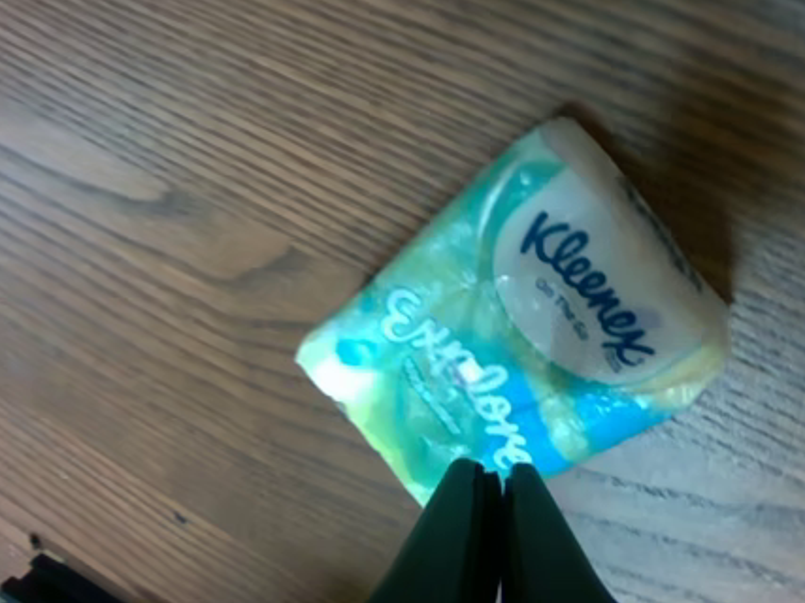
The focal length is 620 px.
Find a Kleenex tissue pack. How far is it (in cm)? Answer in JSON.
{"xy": [519, 334], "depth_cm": 10.4}
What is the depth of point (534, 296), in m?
0.10
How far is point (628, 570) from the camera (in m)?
0.15
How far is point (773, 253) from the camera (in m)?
0.12
